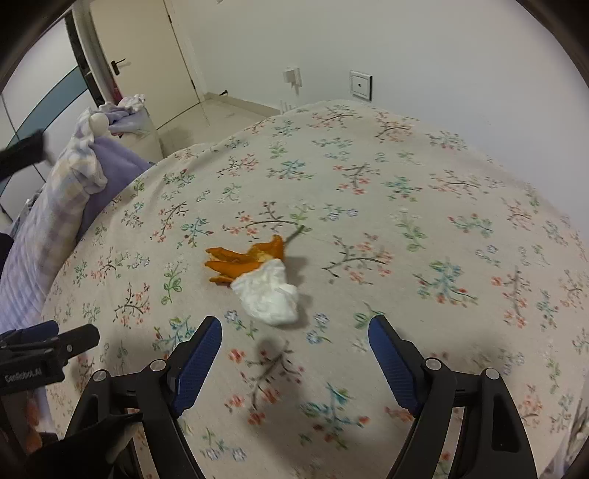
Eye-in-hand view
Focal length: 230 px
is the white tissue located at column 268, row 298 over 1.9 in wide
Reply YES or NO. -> NO
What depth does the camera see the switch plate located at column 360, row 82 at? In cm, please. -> 50.9 cm
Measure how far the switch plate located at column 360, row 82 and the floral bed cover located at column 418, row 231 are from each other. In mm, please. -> 612 mm
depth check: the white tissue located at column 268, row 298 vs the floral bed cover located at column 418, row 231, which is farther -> The floral bed cover
